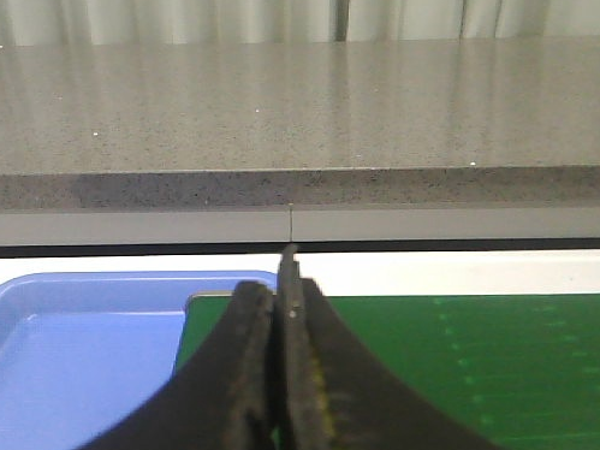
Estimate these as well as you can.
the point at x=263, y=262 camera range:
608 mm.
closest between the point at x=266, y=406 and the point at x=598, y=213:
The point at x=266, y=406.
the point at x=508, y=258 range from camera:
608 mm.
